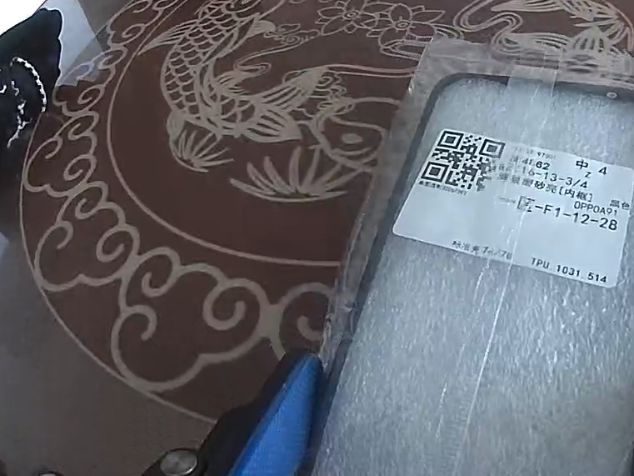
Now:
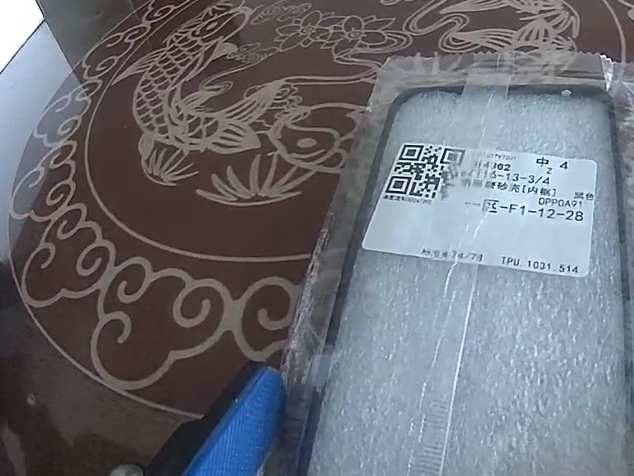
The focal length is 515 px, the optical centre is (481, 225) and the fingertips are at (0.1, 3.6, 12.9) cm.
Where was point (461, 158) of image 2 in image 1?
[501, 151]
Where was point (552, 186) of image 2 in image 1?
[589, 190]
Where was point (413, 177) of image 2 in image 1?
[450, 165]
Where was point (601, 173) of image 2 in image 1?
out of view
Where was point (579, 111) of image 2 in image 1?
[622, 116]
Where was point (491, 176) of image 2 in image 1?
[529, 173]
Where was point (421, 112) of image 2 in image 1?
[463, 98]
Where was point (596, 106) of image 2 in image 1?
out of view
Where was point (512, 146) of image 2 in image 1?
[553, 144]
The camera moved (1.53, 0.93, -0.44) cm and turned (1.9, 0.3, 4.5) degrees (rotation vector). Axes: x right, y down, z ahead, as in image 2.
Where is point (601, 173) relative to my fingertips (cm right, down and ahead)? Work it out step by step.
In image 1: out of view, so can't triangulate
Estimated depth: about 14.2 cm
Right of the camera = (x - centre x) * depth / focal length = (601 - 481) * 14.2 / 515 = 3.3 cm
Down from the camera = (y - centre y) * depth / focal length = (173 - 225) * 14.2 / 515 = -1.4 cm
From the fingertips = (right, down, depth) - fingertips = (3.3, -1.4, 14.2) - (0.1, 3.6, 12.9) = (3.2, -5.0, 1.3) cm
Would the fingertips close on that exact spot? no
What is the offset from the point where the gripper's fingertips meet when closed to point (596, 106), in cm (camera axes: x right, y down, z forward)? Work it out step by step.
In image 1: out of view, so can't triangulate
Estimated depth: about 15.6 cm
Right of the camera: about 3.6 cm
Down from the camera: about -3.7 cm
From the fingertips = (right, down, depth) - fingertips = (3.6, -3.7, 15.6) - (0.1, 3.6, 12.9) = (3.5, -7.3, 2.7) cm
Would the fingertips close on that exact spot? no
